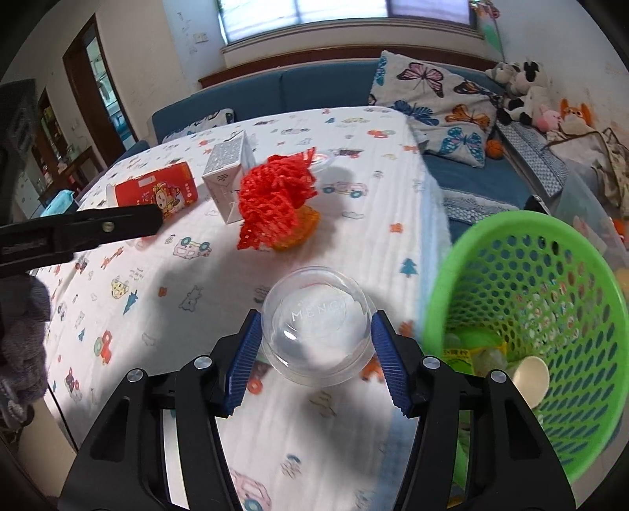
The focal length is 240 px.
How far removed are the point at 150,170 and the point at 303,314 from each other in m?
0.54

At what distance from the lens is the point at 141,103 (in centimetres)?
126.8

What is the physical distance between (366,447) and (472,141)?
1050 mm

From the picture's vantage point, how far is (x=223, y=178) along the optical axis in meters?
0.21

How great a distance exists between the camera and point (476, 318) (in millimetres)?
306

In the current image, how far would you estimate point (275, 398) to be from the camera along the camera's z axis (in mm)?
131

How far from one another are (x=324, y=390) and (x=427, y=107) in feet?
3.53

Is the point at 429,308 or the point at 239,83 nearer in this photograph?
the point at 429,308

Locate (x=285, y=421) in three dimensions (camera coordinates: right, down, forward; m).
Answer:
(-0.019, 0.102, 0.121)

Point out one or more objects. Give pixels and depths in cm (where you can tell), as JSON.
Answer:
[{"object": "spoon", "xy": [530, 379]}, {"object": "table", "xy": [354, 243], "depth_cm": 20.2}, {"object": "green basket", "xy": [487, 252], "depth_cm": 19.2}, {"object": "clear plastic lid", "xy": [316, 326]}]

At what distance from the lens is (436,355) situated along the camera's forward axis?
12.5cm

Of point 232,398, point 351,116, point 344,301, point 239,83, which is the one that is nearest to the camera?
point 232,398

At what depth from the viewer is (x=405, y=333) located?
14.5cm

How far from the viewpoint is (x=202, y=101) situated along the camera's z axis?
3.783ft

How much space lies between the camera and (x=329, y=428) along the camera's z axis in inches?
4.52

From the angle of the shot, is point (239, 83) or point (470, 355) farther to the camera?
point (239, 83)

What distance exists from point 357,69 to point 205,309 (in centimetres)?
119.0

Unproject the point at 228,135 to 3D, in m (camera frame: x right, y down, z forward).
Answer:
(-0.190, -0.255, 0.456)
